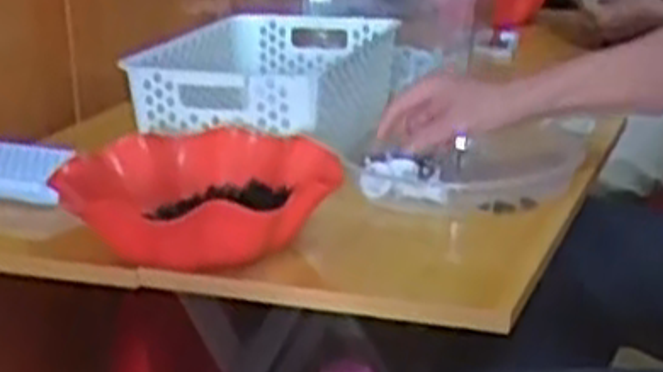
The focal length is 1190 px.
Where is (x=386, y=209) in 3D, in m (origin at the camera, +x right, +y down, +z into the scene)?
(0.049, 0.021, 1.063)

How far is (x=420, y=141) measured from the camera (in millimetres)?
1144

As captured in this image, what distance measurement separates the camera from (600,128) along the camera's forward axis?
1209 mm

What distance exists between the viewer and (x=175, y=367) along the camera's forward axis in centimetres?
145.2

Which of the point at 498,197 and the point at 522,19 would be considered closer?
the point at 498,197

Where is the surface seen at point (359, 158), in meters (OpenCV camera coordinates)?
(0.027, -0.026, 1.128)

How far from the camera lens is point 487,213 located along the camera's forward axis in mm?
1040

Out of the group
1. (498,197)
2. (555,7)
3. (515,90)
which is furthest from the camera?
(555,7)

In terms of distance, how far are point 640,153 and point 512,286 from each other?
0.45 metres

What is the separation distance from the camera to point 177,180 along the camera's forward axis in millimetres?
1043

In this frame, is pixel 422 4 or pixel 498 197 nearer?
pixel 498 197

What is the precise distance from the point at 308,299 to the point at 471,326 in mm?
125

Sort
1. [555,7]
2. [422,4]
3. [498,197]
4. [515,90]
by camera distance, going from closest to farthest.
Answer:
1. [498,197]
2. [515,90]
3. [422,4]
4. [555,7]

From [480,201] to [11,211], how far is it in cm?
43.0

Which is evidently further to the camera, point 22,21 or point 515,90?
point 22,21

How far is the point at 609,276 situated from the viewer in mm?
1186

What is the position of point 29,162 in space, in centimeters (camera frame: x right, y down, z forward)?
(-28.3, -2.2, 113.4)

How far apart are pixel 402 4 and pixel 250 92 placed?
20.22 inches

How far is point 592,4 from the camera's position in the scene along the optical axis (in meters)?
1.59

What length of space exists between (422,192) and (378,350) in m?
0.33

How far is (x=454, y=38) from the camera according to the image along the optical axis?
1525 mm

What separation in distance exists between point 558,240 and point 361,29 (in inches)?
13.53

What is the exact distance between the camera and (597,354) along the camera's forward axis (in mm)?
1278
